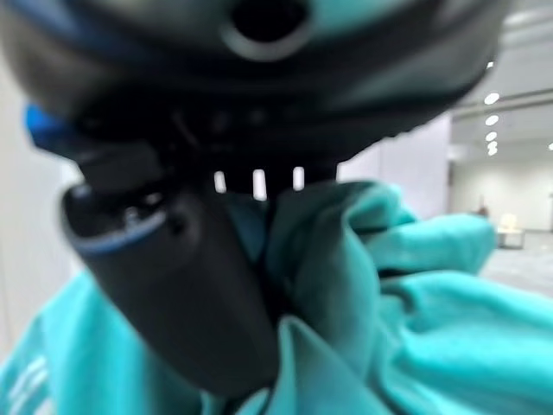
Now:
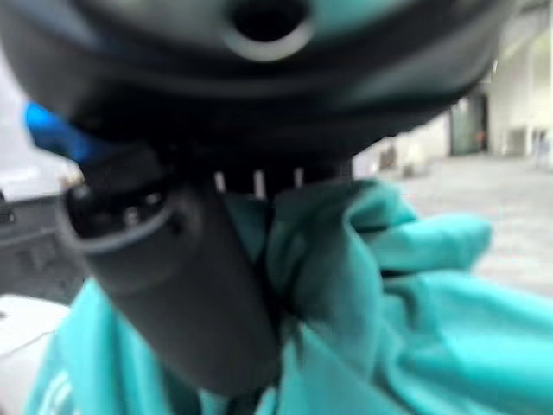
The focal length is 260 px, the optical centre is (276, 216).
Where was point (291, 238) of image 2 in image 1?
moved
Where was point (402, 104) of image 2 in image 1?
on the gripper
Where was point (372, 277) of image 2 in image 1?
moved
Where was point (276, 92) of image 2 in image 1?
on the gripper
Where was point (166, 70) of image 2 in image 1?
on the gripper
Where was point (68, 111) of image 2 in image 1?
on the gripper
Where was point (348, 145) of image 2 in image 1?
on the gripper
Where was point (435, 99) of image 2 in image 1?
on the gripper
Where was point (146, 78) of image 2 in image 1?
on the gripper
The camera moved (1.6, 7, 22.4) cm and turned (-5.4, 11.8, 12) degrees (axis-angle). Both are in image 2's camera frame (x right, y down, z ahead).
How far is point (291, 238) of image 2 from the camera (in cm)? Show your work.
Match in image 1: it moved, so can't triangulate
Estimated depth ≈ 8.1 cm
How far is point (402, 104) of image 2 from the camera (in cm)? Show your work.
Match in image 1: it moves with the camera, so can't triangulate
Estimated depth ≈ 5.8 cm
